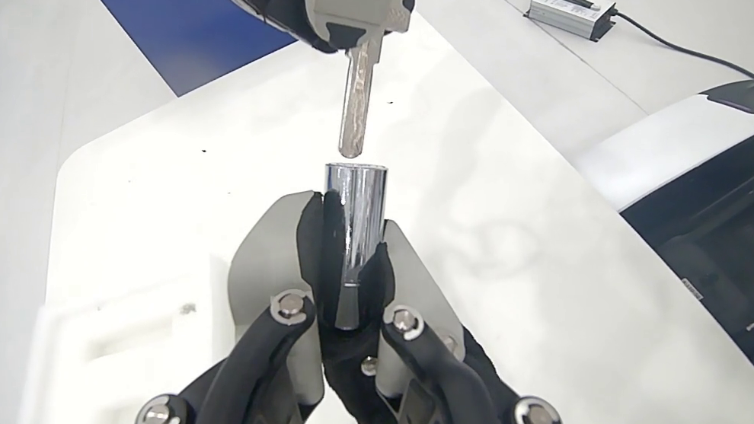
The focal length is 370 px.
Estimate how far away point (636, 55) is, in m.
1.16
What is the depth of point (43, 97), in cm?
187.8
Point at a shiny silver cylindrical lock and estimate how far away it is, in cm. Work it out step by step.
Pixel: (358, 189)
Edge pixels: (348, 328), (356, 164)
Span in the image = √((356 − 348)² + (328 − 164)²) = 164 px
Physical span ≈ 4.8 cm
Distance = focal length × physical span / span in the image = 370 × 4.8 / 164 = 10.8 cm
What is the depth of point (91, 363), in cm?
33.6
